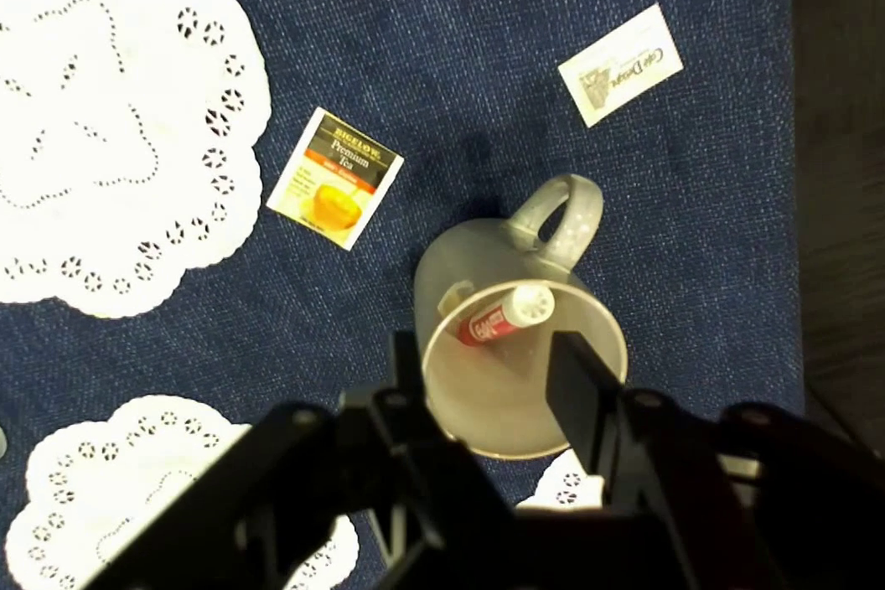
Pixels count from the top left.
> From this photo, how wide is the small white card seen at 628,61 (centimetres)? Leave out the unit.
3.7
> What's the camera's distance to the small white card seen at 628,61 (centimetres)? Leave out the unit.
33.0
